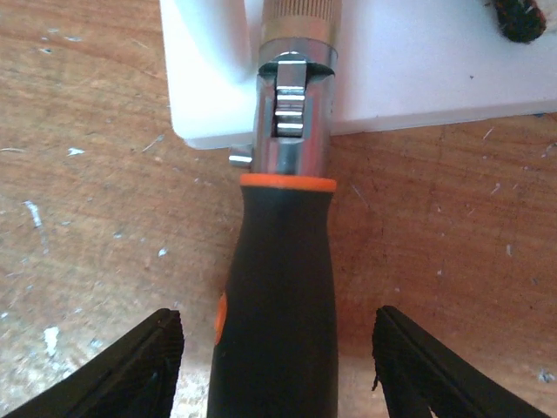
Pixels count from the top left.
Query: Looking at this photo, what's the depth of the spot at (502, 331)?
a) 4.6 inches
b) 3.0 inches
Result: a
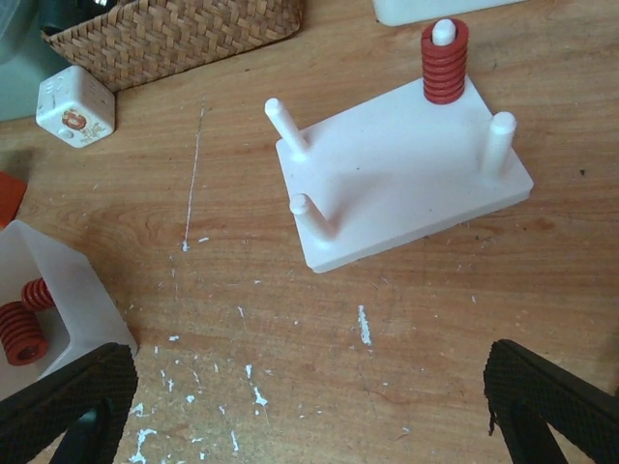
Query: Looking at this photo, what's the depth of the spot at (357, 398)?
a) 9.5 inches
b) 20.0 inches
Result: a
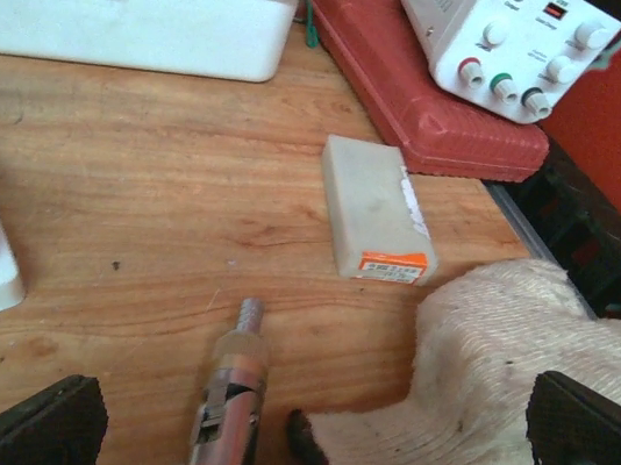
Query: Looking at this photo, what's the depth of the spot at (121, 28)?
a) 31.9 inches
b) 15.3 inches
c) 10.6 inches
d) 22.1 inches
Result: c
